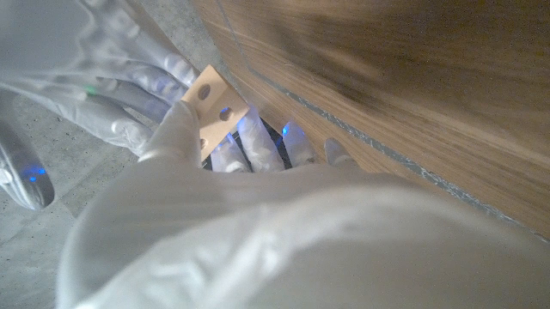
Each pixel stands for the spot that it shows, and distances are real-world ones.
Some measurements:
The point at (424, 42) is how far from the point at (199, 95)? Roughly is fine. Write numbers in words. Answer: six inches
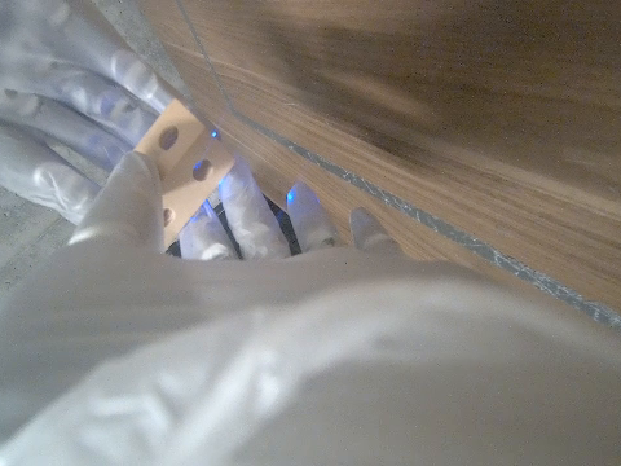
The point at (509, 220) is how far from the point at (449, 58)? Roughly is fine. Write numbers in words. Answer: four inches
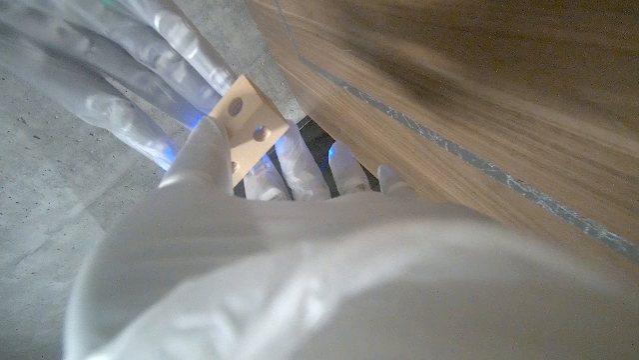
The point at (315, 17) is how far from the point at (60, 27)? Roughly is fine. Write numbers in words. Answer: eleven inches
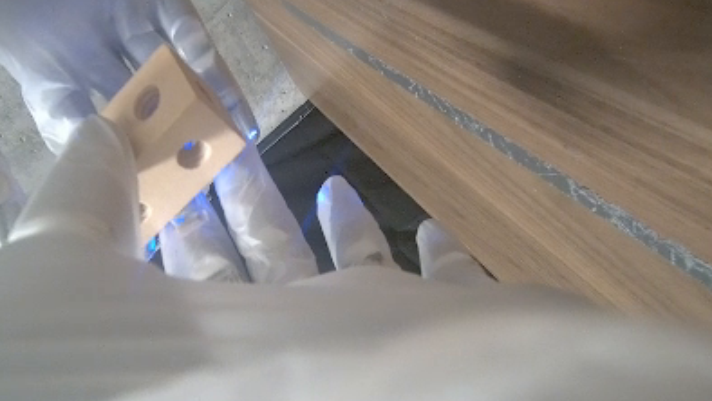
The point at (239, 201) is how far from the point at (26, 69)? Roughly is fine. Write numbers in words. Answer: four inches
